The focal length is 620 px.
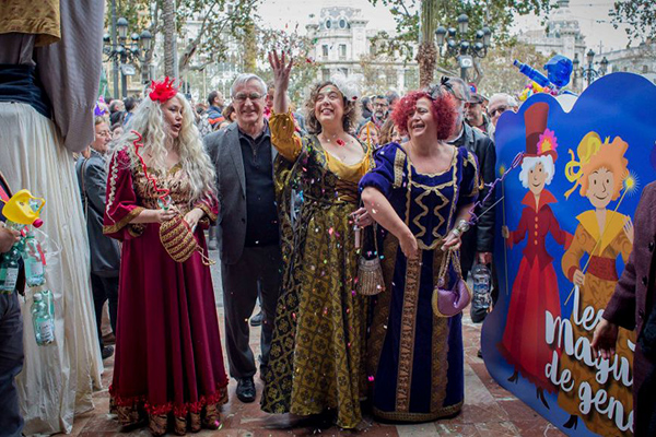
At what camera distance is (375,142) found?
5.29 m

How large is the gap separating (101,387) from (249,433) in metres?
1.22

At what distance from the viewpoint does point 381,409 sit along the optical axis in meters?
3.79

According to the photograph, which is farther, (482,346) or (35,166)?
(482,346)

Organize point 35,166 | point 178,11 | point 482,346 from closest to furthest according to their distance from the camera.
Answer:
point 35,166 < point 482,346 < point 178,11

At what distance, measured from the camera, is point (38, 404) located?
361 centimetres

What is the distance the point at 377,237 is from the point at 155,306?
1384 millimetres

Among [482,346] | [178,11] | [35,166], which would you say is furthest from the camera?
[178,11]

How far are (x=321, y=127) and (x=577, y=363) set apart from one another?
2057mm

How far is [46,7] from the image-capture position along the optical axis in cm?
342

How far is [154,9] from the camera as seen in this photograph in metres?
24.6

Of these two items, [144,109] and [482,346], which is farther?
[482,346]

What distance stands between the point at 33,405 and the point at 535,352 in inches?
119

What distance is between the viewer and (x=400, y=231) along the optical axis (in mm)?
3439

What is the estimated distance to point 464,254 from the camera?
442 centimetres

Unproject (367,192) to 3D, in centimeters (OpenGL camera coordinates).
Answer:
(22, 14, -345)

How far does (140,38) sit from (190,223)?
18620 millimetres

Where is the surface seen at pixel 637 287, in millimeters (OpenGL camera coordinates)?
(1156, -259, -2305)

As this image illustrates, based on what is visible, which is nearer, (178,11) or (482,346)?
(482,346)

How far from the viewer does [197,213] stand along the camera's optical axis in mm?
3715

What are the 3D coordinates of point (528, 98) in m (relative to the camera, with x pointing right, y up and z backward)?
(1.25, 0.75, -3.86)

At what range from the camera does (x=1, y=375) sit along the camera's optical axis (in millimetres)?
2818

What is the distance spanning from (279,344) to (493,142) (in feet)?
6.76
